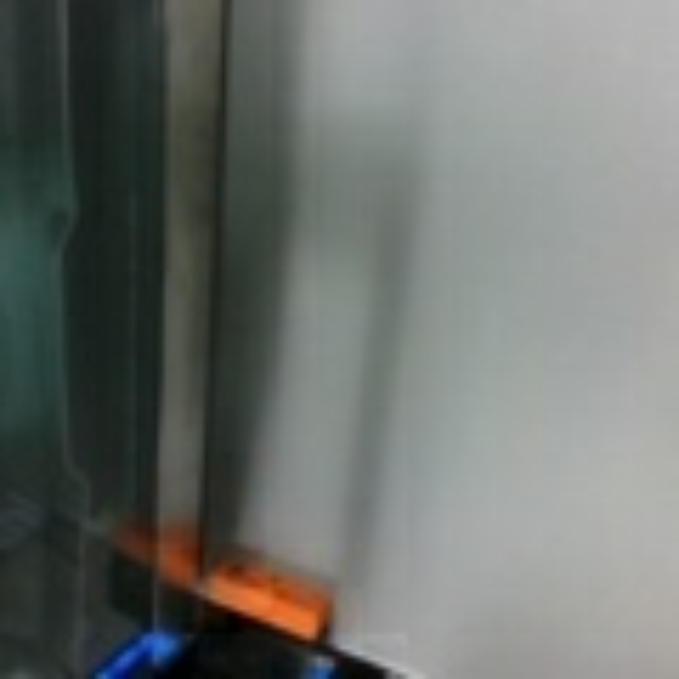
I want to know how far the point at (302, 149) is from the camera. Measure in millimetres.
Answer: about 336 mm
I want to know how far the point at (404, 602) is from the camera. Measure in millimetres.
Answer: about 379 mm
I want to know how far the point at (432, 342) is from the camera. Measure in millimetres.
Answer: about 337 mm
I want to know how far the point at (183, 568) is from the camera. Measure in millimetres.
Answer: about 376 mm
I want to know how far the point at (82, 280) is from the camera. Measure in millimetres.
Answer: about 303 mm
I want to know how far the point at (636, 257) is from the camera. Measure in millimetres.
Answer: about 300 mm
